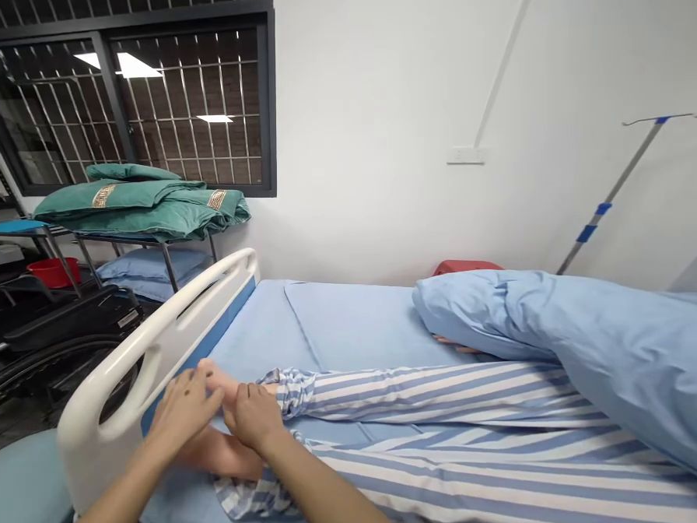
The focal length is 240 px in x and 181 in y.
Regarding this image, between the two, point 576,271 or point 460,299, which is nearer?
point 460,299

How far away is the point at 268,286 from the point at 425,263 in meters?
0.874

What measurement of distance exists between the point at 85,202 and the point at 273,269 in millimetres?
1003

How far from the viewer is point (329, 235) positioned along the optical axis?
128.6 cm

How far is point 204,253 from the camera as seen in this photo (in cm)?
146.0

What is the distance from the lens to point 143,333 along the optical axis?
14.34 inches

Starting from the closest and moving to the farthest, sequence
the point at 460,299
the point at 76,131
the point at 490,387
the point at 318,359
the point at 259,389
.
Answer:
the point at 259,389 < the point at 490,387 < the point at 318,359 < the point at 460,299 < the point at 76,131

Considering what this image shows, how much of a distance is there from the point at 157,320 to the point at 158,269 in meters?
1.037

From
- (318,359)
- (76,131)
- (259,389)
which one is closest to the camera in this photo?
(259,389)

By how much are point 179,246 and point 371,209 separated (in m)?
1.368

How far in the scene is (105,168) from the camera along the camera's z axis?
80.1cm

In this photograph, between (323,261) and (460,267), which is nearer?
(323,261)

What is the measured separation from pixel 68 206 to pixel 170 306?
1.089 m

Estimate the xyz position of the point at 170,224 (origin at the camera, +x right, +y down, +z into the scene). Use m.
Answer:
(-0.682, -0.190, 0.795)

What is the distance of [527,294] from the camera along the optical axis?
68.9 centimetres

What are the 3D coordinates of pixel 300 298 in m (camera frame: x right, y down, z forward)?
(-0.202, 0.201, 0.992)

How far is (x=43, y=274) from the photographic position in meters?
1.148

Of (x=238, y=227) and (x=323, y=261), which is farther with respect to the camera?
(x=238, y=227)

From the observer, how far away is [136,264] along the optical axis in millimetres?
1163

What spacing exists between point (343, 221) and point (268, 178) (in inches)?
20.82

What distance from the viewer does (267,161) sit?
1212 mm

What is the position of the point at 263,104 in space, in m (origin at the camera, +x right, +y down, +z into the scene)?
(-0.408, -1.018, 1.081)

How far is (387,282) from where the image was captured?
138.4 cm
